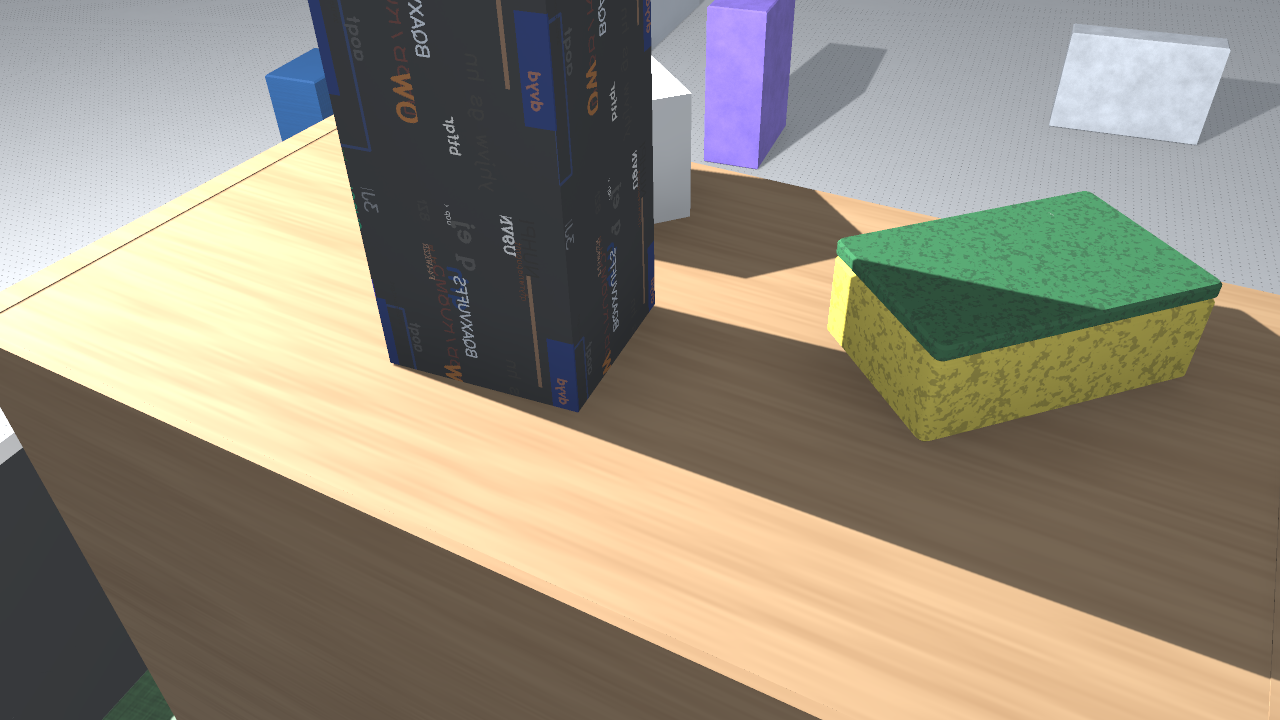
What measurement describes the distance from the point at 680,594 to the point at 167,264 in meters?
0.278

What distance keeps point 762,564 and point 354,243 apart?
24.3cm

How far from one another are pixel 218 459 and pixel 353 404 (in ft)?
0.156

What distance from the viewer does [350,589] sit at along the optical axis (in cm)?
33.3

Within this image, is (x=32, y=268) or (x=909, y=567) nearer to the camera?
(x=909, y=567)

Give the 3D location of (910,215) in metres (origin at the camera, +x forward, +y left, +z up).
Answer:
(0.432, -0.121, 0.065)

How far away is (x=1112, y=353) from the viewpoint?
1.038 ft

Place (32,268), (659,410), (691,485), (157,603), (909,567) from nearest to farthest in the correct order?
(909,567) → (691,485) → (659,410) → (157,603) → (32,268)

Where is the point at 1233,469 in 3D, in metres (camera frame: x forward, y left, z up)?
(0.303, -0.186, -0.034)

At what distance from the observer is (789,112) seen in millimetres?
3205

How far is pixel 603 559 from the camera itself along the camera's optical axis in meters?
0.280

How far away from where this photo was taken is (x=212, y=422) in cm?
33.1

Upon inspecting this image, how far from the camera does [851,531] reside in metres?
0.286

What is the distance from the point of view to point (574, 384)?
12.70 inches

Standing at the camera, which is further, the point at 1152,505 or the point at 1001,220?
the point at 1001,220

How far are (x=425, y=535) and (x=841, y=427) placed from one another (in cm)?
13.9

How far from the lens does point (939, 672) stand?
248 millimetres
